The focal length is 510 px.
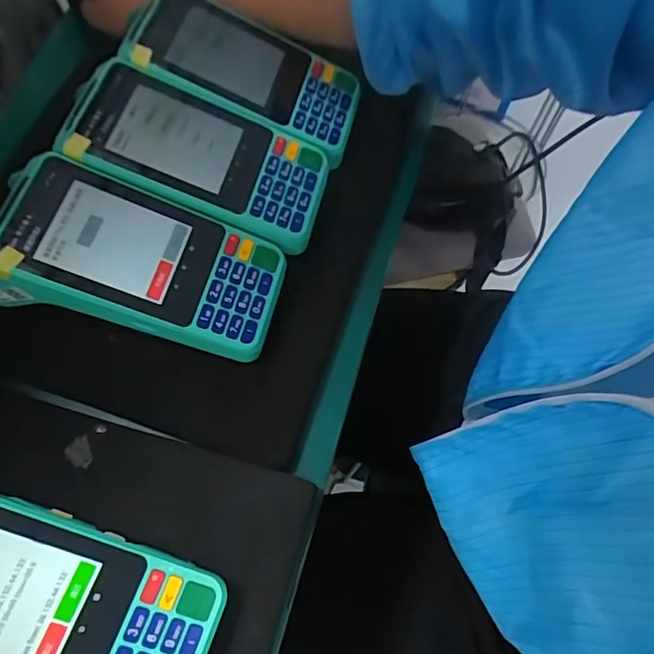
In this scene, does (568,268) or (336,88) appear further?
(336,88)

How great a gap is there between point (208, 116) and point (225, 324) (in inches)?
5.36

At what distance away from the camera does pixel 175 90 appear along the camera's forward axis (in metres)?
0.324

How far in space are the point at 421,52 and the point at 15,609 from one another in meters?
0.357

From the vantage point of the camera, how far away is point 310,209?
32.0 cm

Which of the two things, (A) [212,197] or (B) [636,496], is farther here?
(A) [212,197]

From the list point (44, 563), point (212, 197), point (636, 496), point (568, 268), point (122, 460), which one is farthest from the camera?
point (212, 197)

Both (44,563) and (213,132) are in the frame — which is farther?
(213,132)

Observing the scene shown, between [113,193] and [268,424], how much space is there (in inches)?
6.11

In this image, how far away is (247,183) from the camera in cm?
31.4

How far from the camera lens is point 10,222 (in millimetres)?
262

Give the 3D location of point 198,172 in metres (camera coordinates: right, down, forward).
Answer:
(-0.075, -0.089, 0.305)

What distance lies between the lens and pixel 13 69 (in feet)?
1.282

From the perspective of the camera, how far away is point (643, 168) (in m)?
0.221

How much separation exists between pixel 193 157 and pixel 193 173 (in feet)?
0.039

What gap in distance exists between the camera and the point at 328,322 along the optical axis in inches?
12.84

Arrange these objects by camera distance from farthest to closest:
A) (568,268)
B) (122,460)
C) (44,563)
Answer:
1. (122,460)
2. (568,268)
3. (44,563)

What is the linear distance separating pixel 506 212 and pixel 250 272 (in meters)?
0.458

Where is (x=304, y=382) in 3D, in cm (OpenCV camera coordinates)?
(-1.4, 3.4, 31.1)

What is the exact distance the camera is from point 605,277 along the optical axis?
230 mm

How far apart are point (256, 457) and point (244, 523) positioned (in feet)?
0.117

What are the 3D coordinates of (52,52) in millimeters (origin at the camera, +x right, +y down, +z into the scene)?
(-212, -211, 408)

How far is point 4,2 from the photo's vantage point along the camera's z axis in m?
0.360
